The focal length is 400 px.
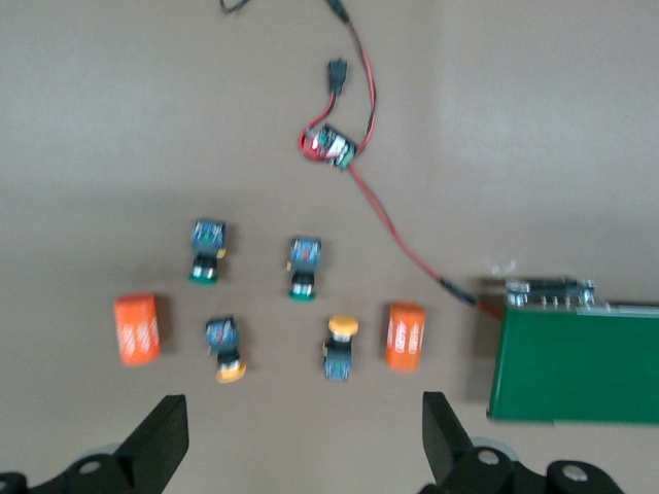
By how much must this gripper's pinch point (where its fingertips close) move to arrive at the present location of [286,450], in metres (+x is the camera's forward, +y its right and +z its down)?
(0.423, -0.058, 0.232)

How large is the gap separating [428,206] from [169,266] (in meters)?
0.346

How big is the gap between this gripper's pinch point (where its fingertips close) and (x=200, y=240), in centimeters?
36.1

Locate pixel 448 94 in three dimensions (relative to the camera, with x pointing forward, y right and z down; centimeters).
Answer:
(47.5, 13.8, -18.8)

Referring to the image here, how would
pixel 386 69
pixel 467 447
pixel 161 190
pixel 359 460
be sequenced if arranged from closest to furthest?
pixel 467 447 → pixel 386 69 → pixel 161 190 → pixel 359 460

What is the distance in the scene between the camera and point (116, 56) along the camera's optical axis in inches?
18.20

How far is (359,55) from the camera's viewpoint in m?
0.465

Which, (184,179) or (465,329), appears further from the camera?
(465,329)

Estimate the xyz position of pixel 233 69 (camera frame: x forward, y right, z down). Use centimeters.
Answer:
(46.7, -11.7, -21.4)

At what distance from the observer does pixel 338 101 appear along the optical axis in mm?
477

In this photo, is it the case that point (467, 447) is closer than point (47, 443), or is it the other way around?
point (467, 447)

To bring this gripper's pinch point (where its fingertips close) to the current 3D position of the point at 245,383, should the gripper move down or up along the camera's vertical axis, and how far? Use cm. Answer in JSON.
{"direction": "down", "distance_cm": 12.4}

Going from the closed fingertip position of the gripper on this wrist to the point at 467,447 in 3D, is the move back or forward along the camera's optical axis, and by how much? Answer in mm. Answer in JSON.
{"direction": "back", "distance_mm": 50}

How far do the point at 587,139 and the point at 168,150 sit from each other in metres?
0.517

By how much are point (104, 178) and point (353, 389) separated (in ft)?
1.418

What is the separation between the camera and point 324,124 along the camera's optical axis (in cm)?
48.2

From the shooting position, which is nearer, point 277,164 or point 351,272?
point 277,164

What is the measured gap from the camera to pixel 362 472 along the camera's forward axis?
597mm

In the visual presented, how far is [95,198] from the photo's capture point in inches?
19.68

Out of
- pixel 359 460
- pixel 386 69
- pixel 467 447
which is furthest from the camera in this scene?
pixel 359 460

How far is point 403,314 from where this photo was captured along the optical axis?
49.7cm

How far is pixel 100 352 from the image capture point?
1.804 feet

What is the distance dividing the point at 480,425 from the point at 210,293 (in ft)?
1.412

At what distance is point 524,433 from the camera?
0.583 m

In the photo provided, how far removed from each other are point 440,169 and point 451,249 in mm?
105

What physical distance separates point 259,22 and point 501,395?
0.534 metres

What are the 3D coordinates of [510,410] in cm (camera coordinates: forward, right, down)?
(49.7, 22.2, 19.9)
